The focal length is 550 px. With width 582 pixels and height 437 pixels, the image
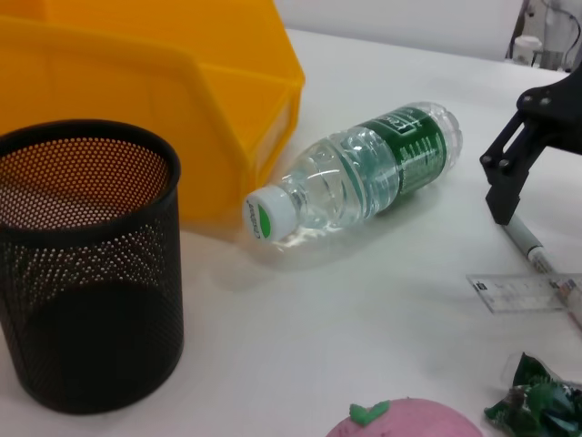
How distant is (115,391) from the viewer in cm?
24.4

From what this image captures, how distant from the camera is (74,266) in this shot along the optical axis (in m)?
0.201

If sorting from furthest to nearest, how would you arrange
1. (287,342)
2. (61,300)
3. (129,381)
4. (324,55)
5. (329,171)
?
1. (324,55)
2. (329,171)
3. (287,342)
4. (129,381)
5. (61,300)

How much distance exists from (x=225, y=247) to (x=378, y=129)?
0.415 ft

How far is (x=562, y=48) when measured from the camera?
1.604m

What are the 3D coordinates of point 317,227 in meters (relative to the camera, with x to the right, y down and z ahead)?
(0.021, 0.004, 0.347)

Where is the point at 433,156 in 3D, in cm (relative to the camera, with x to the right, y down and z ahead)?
(10.1, -4.4, 37.8)

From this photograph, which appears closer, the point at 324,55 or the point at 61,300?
the point at 61,300

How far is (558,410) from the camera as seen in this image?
24.1 cm

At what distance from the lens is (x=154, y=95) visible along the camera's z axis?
30.9 centimetres

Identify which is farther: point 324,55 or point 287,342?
point 324,55

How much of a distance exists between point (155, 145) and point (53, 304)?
7.7 cm

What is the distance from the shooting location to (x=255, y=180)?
345 mm

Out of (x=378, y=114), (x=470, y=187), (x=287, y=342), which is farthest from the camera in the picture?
(x=378, y=114)

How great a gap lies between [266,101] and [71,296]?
0.807ft

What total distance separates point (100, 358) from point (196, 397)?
1.96 inches

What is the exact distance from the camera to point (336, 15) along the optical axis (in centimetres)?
69.5

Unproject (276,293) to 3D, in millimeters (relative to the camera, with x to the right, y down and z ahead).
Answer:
(-5, 42, 316)

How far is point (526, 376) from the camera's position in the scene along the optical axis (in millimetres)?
262

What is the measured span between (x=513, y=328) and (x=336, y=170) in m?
0.134

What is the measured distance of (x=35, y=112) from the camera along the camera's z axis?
1.110 feet

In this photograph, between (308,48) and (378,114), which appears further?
(308,48)

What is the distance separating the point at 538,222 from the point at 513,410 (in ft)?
0.598
